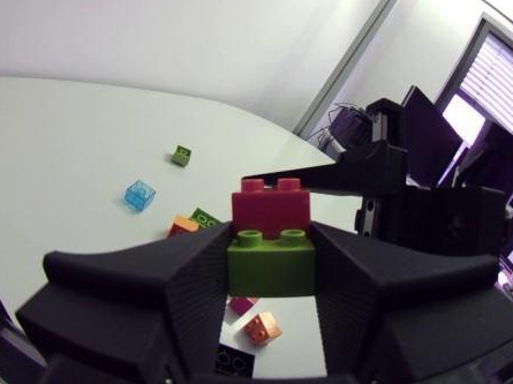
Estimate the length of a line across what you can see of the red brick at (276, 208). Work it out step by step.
True size ≈ 3.2 cm
Endpoints: (232, 208), (309, 208)
Size in pixels = 309 - 232 = 77 px
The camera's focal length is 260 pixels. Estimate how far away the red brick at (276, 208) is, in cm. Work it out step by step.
Distance = focal length × true size / size in pixels = 260 × 3.2 / 77 = 10.8 cm
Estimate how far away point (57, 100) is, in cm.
38.1
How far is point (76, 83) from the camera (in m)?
0.472
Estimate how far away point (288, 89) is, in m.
1.278
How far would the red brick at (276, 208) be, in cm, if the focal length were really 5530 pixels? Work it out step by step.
Distance = focal length × true size / size in pixels = 5530 × 3.2 / 77 = 229.8 cm
